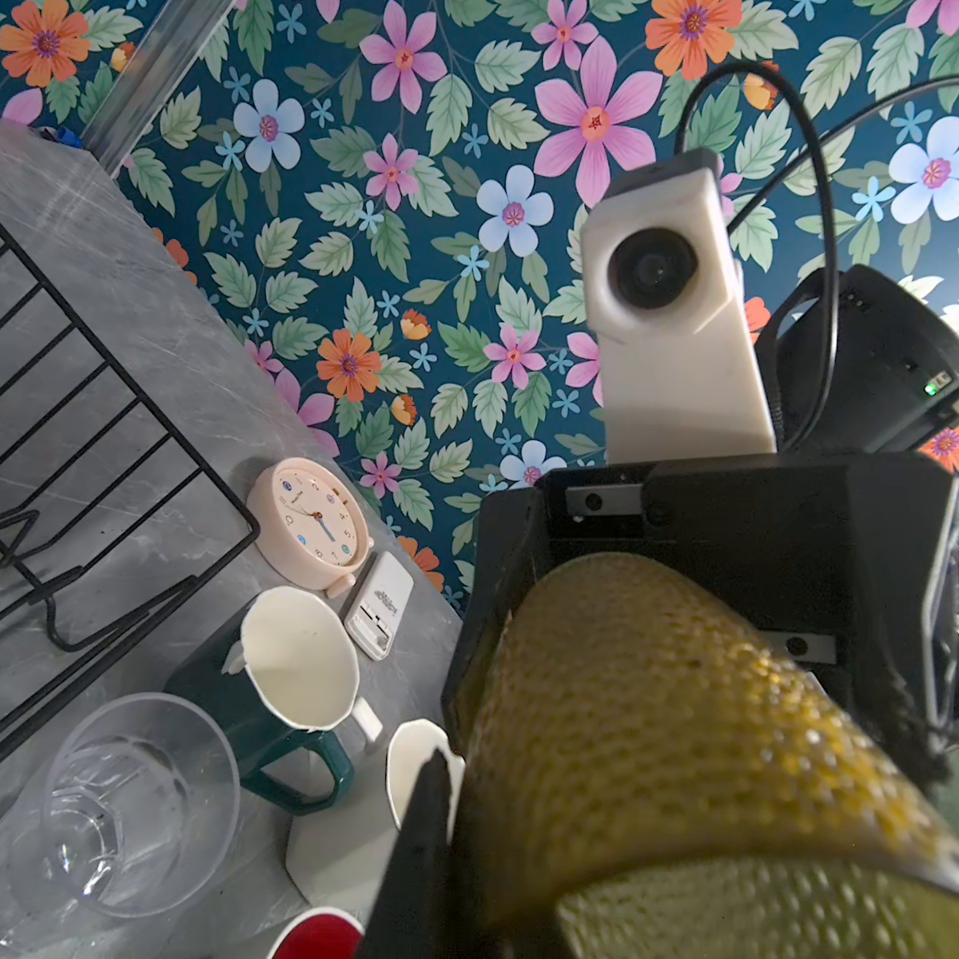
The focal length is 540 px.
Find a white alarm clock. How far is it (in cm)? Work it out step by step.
Pixel: (315, 537)
Edge pixels: (255, 484), (361, 565)
Span in pixels = sqrt((361 - 255)**2 + (565 - 484)**2) = 133 px
Physical span ~ 12.6 cm
Depth = focal length * physical span / span in pixels = 540 * 12.6 / 133 = 51.2 cm
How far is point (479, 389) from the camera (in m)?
0.690
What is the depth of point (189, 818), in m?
0.272
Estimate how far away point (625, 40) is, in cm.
54.8
